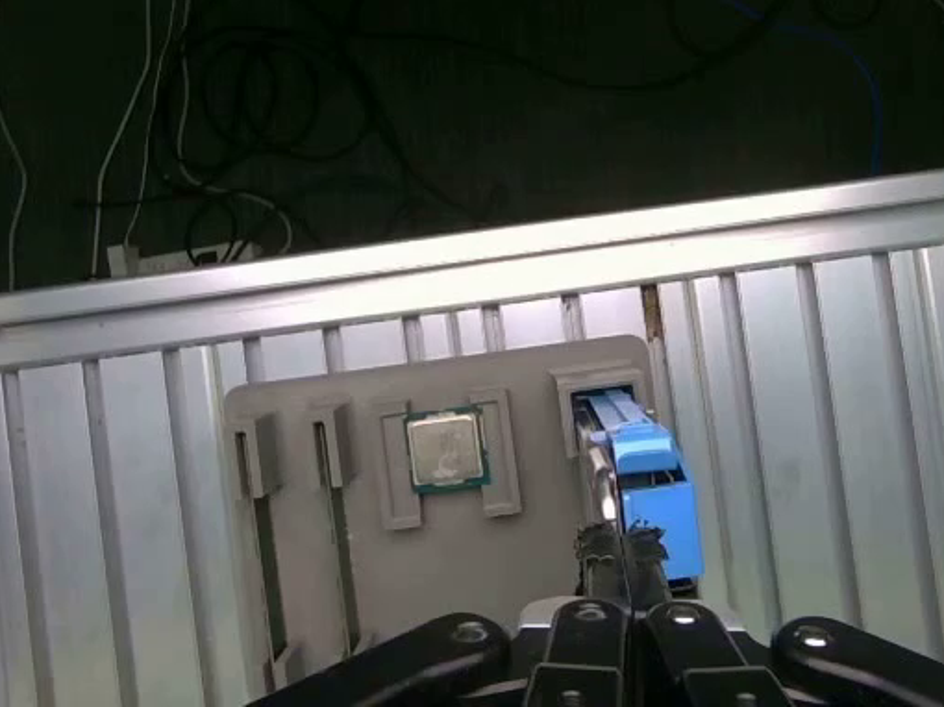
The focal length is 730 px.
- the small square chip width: 3.4 centimetres
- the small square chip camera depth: 34.1 centimetres
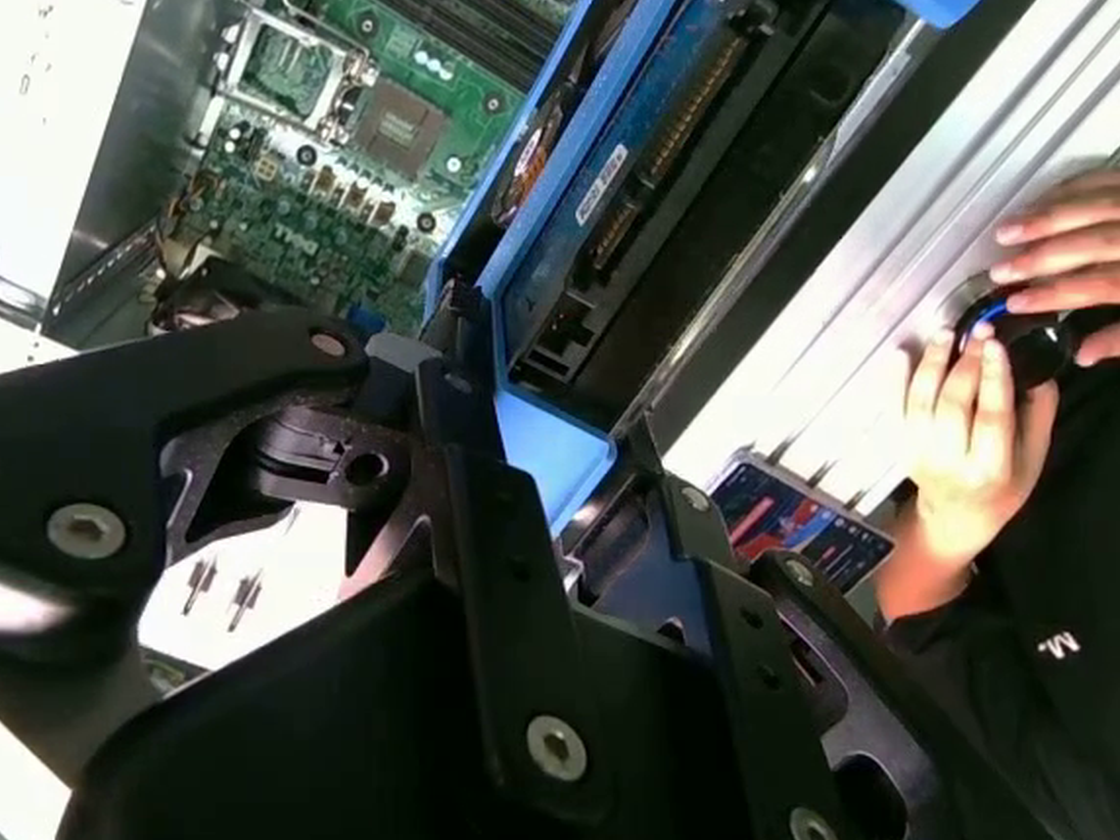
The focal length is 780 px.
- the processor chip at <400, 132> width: 4.1 centimetres
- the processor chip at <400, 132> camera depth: 41.6 centimetres
